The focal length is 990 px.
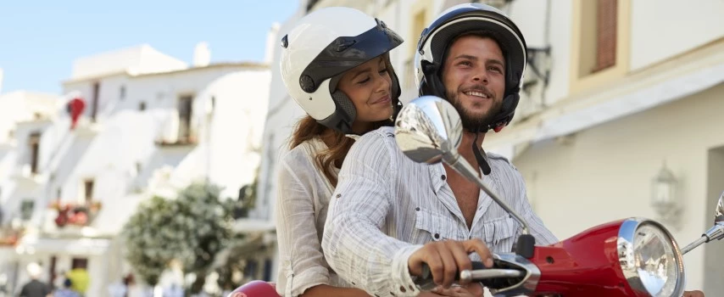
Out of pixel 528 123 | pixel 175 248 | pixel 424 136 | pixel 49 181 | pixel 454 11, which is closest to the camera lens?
pixel 424 136

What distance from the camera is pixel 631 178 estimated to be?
384 inches

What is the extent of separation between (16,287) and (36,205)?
3.61 metres

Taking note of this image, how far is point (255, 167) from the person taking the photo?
121 feet

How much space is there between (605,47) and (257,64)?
25.9m

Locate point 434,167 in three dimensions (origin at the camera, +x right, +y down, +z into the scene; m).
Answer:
(0.15, 0.04, 2.07)

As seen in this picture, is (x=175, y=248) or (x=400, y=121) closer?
(x=400, y=121)

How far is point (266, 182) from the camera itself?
26.5m

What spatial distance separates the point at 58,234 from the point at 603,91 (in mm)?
34014

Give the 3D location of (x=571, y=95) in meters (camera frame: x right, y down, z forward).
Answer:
(2.38, -0.60, 11.20)

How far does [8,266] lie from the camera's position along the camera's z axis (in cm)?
4344

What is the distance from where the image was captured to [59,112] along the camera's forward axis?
4203cm

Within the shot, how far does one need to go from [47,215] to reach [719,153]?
1479 inches

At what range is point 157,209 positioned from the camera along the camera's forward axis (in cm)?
3269

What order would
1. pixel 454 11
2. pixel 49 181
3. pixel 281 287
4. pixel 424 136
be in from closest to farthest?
pixel 424 136, pixel 454 11, pixel 281 287, pixel 49 181

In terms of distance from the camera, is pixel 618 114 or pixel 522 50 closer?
pixel 522 50

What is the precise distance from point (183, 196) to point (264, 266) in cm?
386

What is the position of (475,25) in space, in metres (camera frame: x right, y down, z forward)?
(0.25, -0.27, 2.19)

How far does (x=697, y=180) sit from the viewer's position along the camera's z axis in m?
8.72

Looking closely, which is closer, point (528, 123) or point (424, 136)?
point (424, 136)

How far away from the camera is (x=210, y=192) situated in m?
32.8

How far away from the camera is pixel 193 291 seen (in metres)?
31.4

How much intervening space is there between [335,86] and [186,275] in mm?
30319
